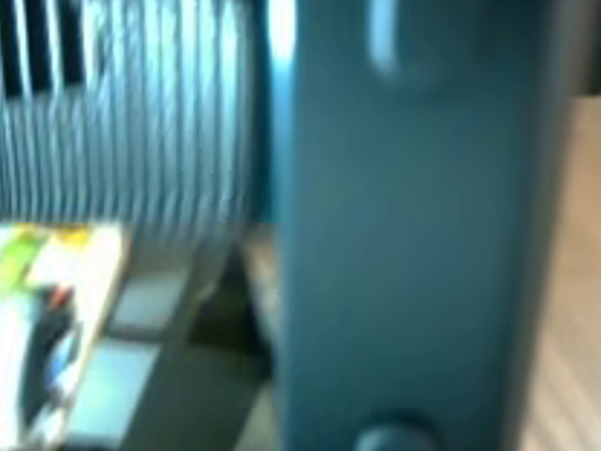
From where the picture was taken, the surface at (x=67, y=322) is about 7.9 feet away.
The camera sees the surface at (x=174, y=388) at a depth of 9.1 feet.
Depth comparison of the surface at (x=238, y=348) and the surface at (x=88, y=302): the farther is the surface at (x=238, y=348).
The surface at (x=99, y=255) lies at roughly 7.7 feet from the camera.
